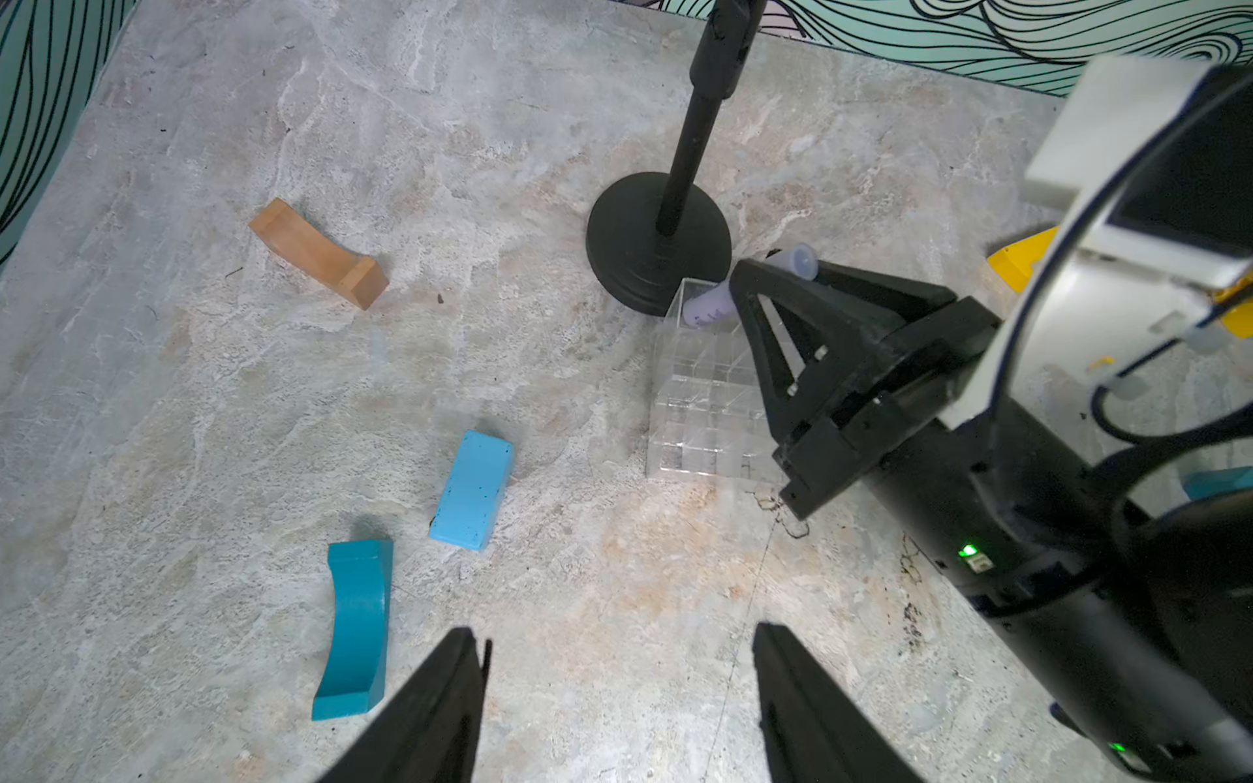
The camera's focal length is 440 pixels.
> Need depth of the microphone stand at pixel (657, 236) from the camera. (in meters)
approximately 0.320 m
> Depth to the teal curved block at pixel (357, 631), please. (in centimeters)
approximately 23.1 cm
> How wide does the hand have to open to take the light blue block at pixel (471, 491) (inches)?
approximately 1.2 in
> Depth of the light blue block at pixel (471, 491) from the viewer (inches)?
approximately 9.5 in
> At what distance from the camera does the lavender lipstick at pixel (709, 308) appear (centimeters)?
approximately 23.7 cm
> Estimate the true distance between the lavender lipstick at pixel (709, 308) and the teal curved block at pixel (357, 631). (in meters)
approximately 0.246 m
